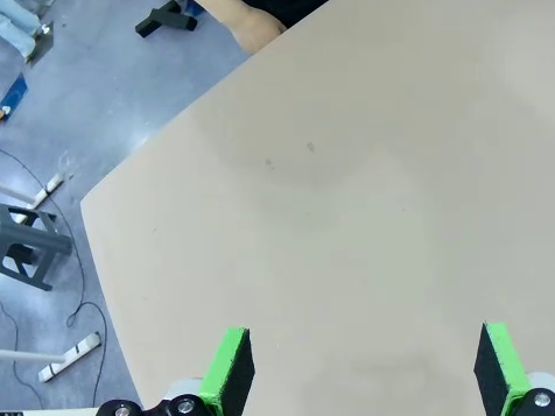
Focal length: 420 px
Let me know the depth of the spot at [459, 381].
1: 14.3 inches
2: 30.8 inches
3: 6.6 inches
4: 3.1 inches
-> 1
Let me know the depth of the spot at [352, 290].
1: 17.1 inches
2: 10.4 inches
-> 1
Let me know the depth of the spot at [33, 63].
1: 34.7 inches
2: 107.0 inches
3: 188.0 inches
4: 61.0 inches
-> 2
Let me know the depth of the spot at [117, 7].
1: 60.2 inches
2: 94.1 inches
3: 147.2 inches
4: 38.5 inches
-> 2
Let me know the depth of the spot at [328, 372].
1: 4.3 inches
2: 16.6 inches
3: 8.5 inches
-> 2
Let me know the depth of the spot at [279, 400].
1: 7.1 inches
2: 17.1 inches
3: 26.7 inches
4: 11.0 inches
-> 2
